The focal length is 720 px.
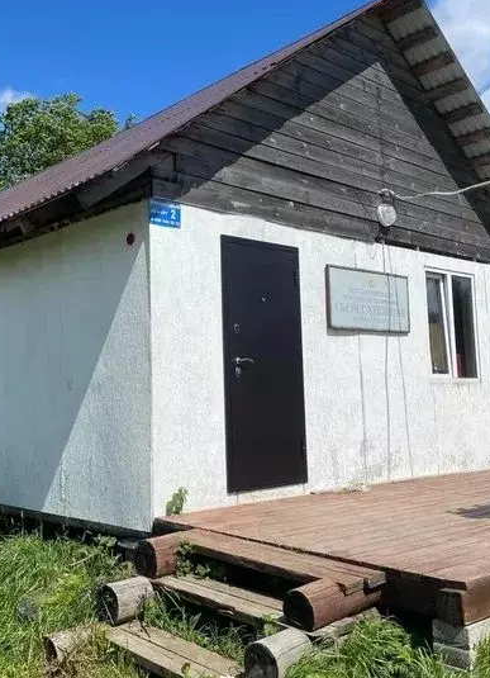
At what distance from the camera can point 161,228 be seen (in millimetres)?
5726

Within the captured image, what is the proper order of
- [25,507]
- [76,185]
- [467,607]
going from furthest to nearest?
[25,507] → [76,185] → [467,607]

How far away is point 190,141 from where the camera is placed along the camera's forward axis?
609cm

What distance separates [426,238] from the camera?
28.8ft

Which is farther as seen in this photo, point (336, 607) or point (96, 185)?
point (96, 185)

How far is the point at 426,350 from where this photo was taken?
8.44m

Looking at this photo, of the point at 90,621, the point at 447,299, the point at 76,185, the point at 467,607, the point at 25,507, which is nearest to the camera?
the point at 467,607

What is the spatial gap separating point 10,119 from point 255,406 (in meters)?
27.5

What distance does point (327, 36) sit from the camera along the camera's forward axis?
296 inches

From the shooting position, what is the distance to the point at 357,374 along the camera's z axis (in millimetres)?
7477

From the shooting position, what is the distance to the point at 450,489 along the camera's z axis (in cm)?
704

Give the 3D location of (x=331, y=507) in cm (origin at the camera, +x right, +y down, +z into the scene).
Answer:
(70, 138, 592)

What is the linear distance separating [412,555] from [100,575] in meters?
2.28

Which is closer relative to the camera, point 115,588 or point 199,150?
point 115,588

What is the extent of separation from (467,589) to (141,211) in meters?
3.68

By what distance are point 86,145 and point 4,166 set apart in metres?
3.89

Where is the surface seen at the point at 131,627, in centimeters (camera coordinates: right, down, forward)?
(-67, 170, 421)

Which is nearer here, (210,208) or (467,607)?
(467,607)

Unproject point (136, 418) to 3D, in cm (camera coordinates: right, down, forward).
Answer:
(-86, 63, 561)

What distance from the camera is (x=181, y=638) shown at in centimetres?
407

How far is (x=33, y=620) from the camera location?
433 cm

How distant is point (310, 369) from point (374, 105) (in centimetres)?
348

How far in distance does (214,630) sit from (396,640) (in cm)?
106
